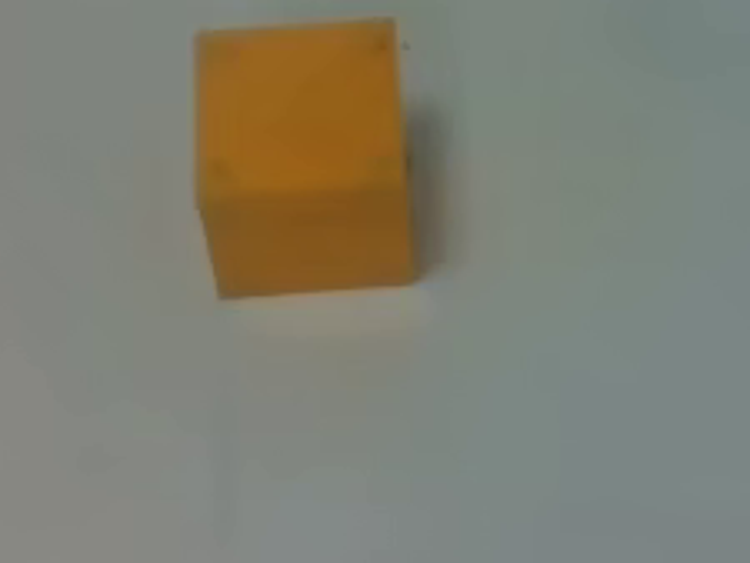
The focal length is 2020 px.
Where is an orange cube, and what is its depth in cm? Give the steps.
Location: (305, 178)
Opposite edges: (291, 29), (311, 292)
Span in the image = sqrt((311 - 291)^2 + (292 - 29)^2) = 264 px
Physical span: about 5.3 cm
Depth = focal length * physical span / span in the image = 2020 * 5.3 / 264 = 40.6 cm
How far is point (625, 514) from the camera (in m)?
0.387
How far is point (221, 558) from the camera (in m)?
0.378
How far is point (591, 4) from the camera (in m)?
0.467
